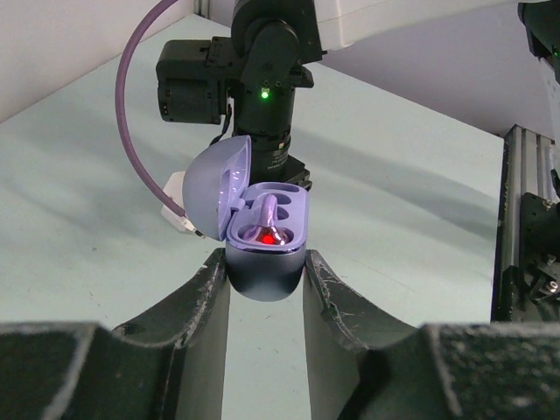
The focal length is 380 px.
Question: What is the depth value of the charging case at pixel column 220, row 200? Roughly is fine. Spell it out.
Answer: five inches

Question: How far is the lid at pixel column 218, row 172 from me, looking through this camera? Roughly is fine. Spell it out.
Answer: five inches

